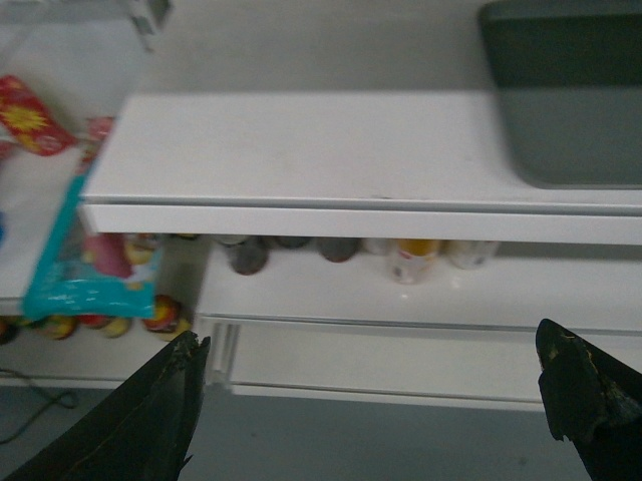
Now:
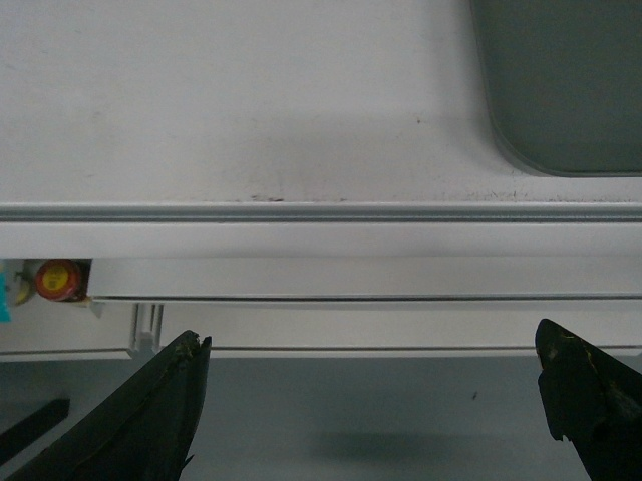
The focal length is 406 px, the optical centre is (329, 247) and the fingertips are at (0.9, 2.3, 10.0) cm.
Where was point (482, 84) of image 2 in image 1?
[505, 139]
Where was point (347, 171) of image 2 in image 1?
[427, 184]
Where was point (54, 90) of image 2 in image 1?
[257, 142]
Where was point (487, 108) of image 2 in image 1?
[508, 150]
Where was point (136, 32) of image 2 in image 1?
[303, 112]
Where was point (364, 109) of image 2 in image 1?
[435, 153]
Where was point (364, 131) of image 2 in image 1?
[436, 164]
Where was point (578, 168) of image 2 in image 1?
[568, 181]
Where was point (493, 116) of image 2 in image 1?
[512, 151]
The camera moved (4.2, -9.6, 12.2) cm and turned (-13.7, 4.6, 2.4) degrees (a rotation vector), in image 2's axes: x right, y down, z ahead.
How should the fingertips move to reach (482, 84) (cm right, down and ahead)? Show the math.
In image 1: (505, 139)
Lens distortion: small
Corrected for the turn = (505, 139) rotated by (13.7, -4.6, -2.4) degrees = (476, 24)
Disparity in y = 24 − 84 = -60 px
Pixels from centre = 24 − 247 = -223 px
Depth = (focal length × move down − pixels from centre × move ahead) / disparity = (406 × (-9.6) − (-223) × 12.2) / (-60) = (-3897.6 − (-2720.6)) / (-60) = -1177 / (-60) = 19.6 cm
Right of the camera = (x − centre x) × depth / focal length = (482 − 329) × 19.6 / 406 = 7.4 cm
Down from the camera = (y − centre y) × depth / focal length = (84 − 247) × 19.6 / 406 = -7.9 cm
From the fingertips = (right, down, depth) − fingertips = (7.4, -7.9, 19.6) − (0.9, 2.3, 10.0) = (6.5, -10.2, 9.6) cm
If I closed now, would that point be between the fingertips? no
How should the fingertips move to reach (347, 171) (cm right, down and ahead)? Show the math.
In image 1: (427, 184)
Lens distortion: small
Corrected for the turn = (427, 184) rotated by (13.7, -4.6, -2.4) degrees = (394, 77)
Disparity in y = 77 − 171 = -94 px
Pixels from centre = 77 − 247 = -170 px
Depth = (focal length × move down − pixels from centre × move ahead) / disparity = (406 × (-9.6) − (-170) × 12.2) / (-94) = (-3897.6 − (-2074)) / (-94) = -1823.6 / (-94) = 19.4 cm
Right of the camera = (x − centre x) × depth / focal length = (347 − 329) × 19.4 / 406 = 0.9 cm
Down from the camera = (y − centre y) × depth / focal length = (171 − 247) × 19.4 / 406 = -3.6 cm
From the fingertips = (right, down, depth) − fingertips = (0.9, -3.6, 19.4) − (0.9, 2.3, 10.0) = (0.0, -5.9, 9.4) cm
If I closed now, would that point be between the fingertips? no
